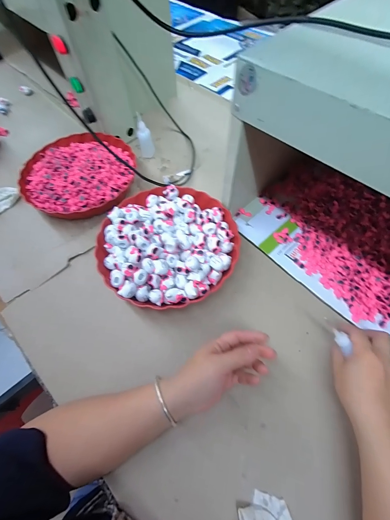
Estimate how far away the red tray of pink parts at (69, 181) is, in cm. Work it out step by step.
Opposite edges: (19, 176), (133, 176)
Real span ≈ 25.2 cm
Span in pixels = 133 - 19 = 114 px
Focal length ≈ 240 px
Distance = focal length × real span / span in pixels = 240 × 25.2 / 114 = 53.1 cm
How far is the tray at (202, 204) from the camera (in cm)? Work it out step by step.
Opposite edges: (94, 249), (239, 249)
Real span ≈ 25.7 cm
Span in pixels = 239 - 94 = 145 px
Distance = focal length × real span / span in pixels = 240 × 25.7 / 145 = 42.5 cm
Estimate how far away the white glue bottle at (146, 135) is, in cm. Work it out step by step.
Opposite edges: (137, 113), (149, 158)
Real span ≈ 11.2 cm
Span in pixels = √((149 - 137)² + (158 - 113)²) = 47 px
Distance = focal length × real span / span in pixels = 240 × 11.2 / 47 = 57.2 cm
